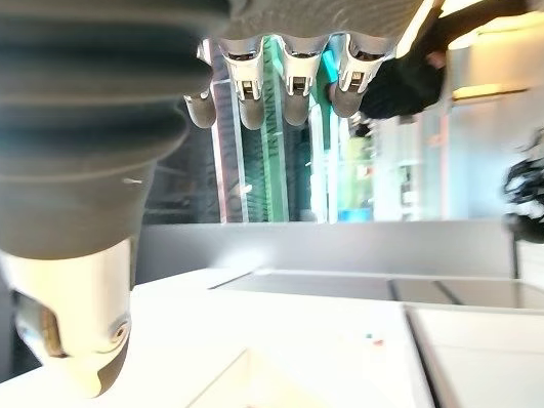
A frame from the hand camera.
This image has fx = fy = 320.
What is the true 3D distance from the spot at pixel <0, 245> to the spot at pixel <220, 16>?
about 7.5 cm
The spot at pixel <72, 23>: more than 10 cm from the lens or not?
no
How far back from the lens is the spot at pixel <98, 285>?
about 9.9 cm
I'd like to know the distance between the spot at pixel <106, 40> and the spot at pixel <12, 181>.
about 3.7 cm
Taking depth into account, what's the distance between the spot at pixel <133, 216> and the spot at pixel <72, 23>?
about 5.7 cm
Looking at this photo, is the spot at pixel <133, 216> or the spot at pixel <220, 16> farther from where the picture was taken?
the spot at pixel <133, 216>
What distance separates the spot at pixel <106, 40> from the camera?
about 5.8 cm
